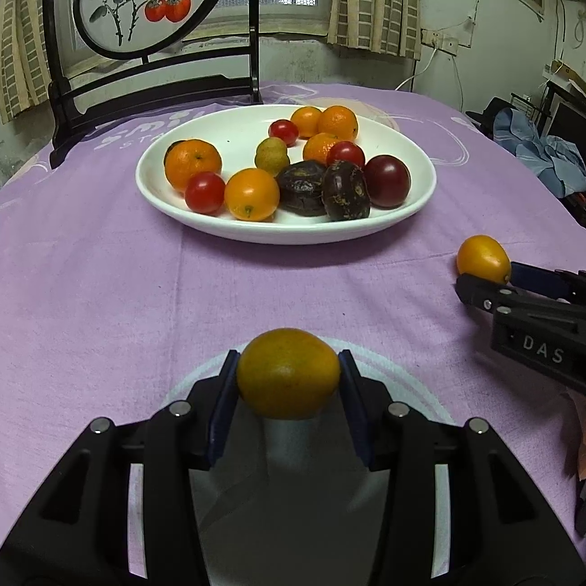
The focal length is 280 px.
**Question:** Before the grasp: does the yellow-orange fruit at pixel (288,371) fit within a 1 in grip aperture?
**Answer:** no

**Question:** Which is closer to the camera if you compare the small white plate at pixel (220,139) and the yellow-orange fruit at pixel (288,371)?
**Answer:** the yellow-orange fruit

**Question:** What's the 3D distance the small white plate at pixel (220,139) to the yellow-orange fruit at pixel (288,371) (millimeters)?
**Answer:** 274 mm

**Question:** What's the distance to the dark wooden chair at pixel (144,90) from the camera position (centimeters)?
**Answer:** 31.7 cm

